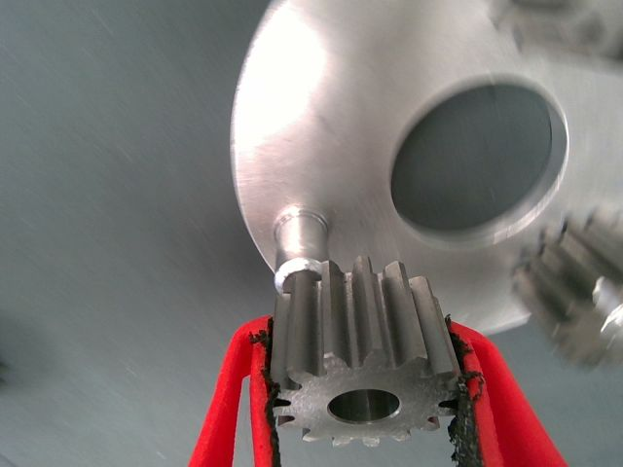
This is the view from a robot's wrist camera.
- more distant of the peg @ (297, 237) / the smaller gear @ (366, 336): The peg.
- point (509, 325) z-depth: 145 millimeters.
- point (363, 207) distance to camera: 116 millimeters.
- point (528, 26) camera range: 90 millimeters.
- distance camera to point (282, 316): 86 millimeters.
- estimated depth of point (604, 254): 114 millimeters.
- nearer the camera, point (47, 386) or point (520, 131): Point (520, 131).
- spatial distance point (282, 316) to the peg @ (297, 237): 27 millimeters.
